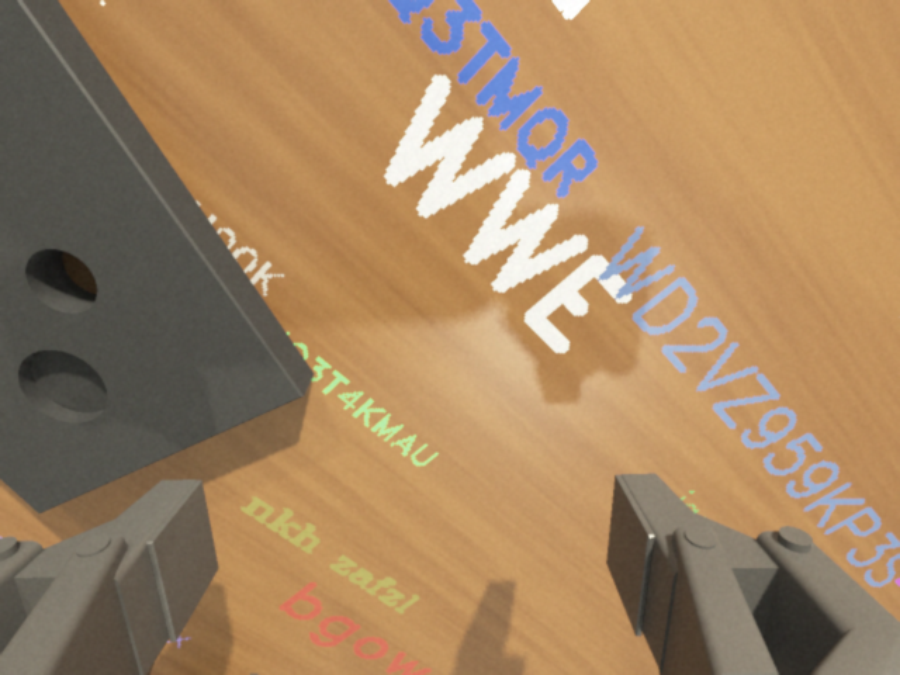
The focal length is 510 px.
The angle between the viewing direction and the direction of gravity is 25°.
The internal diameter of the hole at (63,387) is 2 centimeters.
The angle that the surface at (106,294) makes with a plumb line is 90°.
